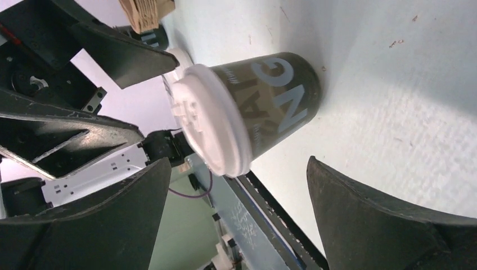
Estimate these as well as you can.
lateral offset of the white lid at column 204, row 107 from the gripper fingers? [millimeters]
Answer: Left 21 millimeters.
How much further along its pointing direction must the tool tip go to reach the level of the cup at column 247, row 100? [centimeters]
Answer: About 3.5 centimeters.
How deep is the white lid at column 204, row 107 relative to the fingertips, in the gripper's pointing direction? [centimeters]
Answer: About 2.8 centimeters.
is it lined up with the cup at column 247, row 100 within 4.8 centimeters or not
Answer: Yes.
